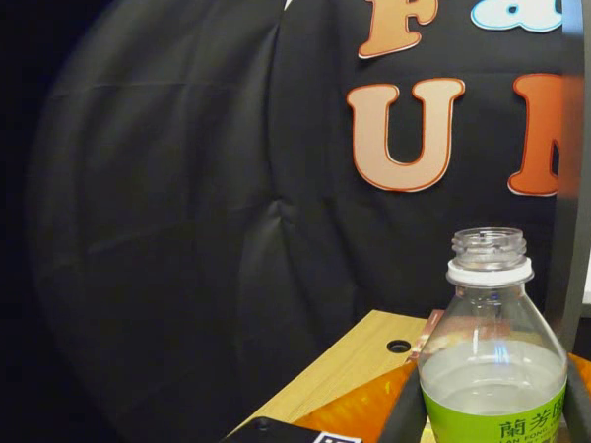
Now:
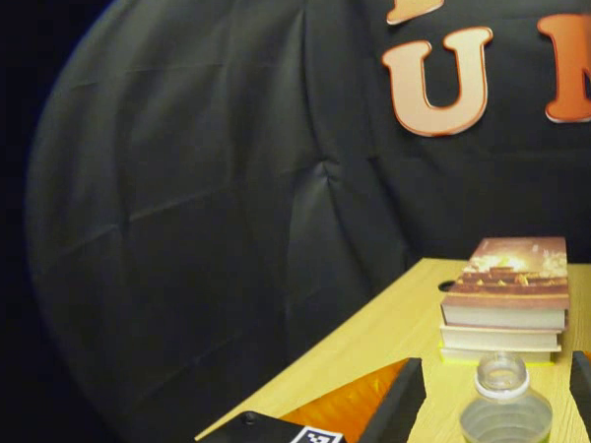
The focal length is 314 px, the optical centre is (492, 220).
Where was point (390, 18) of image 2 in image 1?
[362, 51]
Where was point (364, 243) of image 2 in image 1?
[315, 287]
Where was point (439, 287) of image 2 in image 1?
[388, 347]
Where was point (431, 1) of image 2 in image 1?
[408, 37]
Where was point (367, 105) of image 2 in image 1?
[327, 145]
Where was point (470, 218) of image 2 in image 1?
[418, 280]
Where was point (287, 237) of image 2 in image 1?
[237, 277]
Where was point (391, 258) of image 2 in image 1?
[341, 303]
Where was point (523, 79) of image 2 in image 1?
[490, 142]
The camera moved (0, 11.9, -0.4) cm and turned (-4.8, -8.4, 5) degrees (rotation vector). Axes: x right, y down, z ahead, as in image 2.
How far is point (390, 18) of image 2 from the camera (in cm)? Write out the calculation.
In image 1: (362, 51)
Lens distortion: too large to triangulate
Depth ≈ 71.8 cm
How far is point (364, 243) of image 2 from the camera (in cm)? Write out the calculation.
In image 1: (315, 287)
Lens distortion: too large to triangulate
Depth ≈ 96.0 cm
